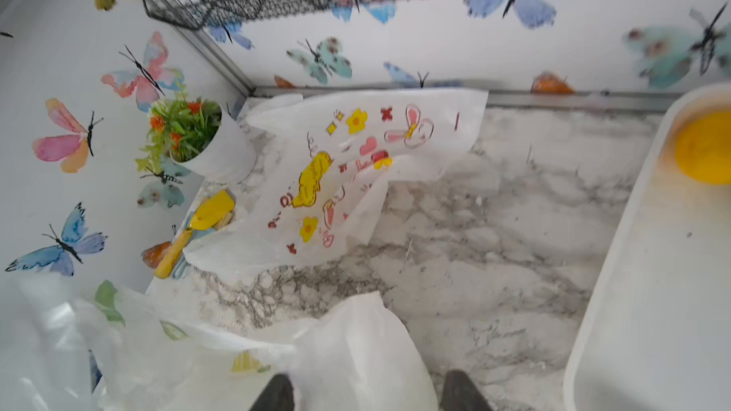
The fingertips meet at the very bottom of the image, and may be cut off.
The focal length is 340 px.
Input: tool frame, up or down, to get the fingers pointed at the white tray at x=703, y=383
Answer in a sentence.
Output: Shift down.
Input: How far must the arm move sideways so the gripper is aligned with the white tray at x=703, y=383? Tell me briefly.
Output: From here, 30.5 cm right.
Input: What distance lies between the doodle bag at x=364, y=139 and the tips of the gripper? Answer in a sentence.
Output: The doodle bag is 44.7 cm away.
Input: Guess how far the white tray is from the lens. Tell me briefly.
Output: Looks like 30.3 cm.
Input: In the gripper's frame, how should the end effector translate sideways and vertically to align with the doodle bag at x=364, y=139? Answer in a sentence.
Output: Go 0.5 cm right and 6.8 cm down.
